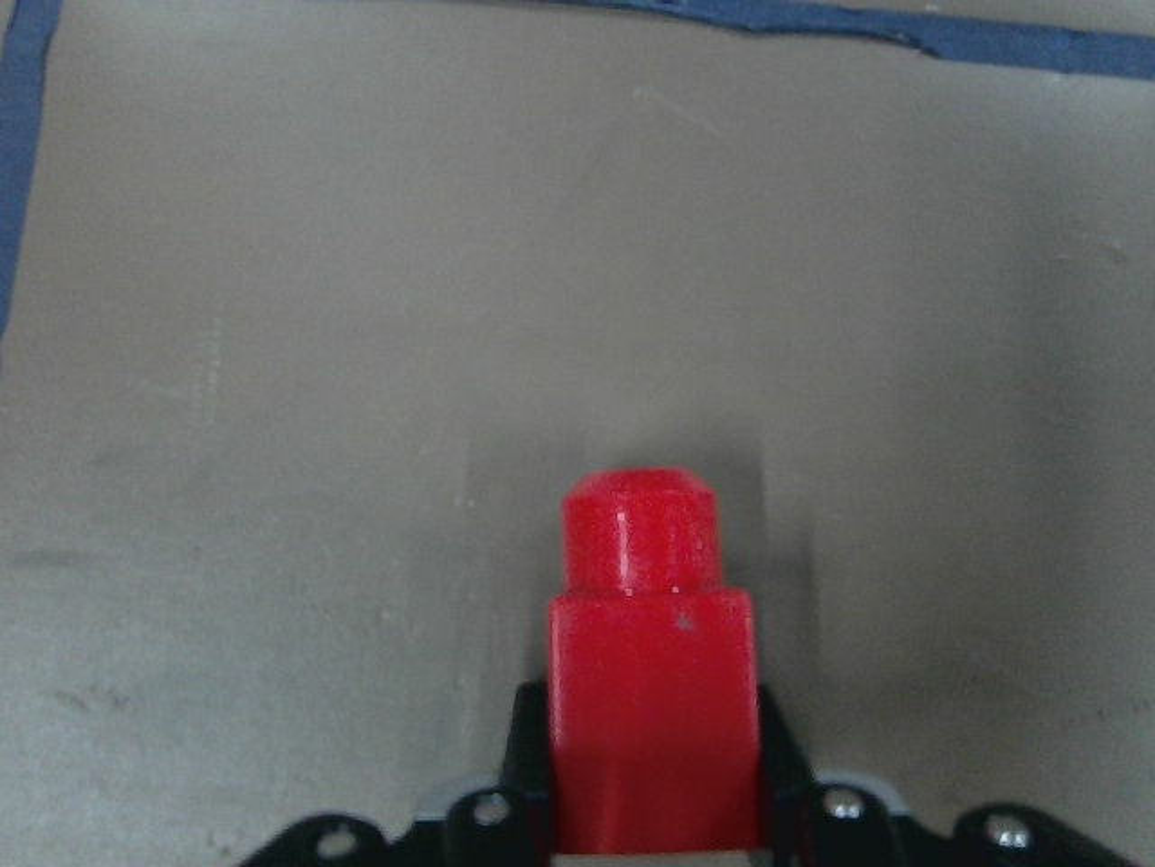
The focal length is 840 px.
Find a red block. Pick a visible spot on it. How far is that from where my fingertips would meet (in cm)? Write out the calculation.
Where the fingertips would meet: at (642, 736), depth: about 16.0 cm
Red block: at (652, 642), depth: about 13.0 cm
Ahead = object depth - fingertip depth = 13.0 - 16.0 = -3.0 cm
Right of the fingertips: about -0.1 cm
Down from the fingertips: about -2.5 cm
Distance = sqrt(ahead^2 + right^2 + down^2) = sqrt((-3.0)^2 + (-0.1)^2 + (-2.5)^2) = 3.9 cm
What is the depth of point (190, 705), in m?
0.158
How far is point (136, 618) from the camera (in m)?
0.160
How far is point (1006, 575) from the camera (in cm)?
16.7
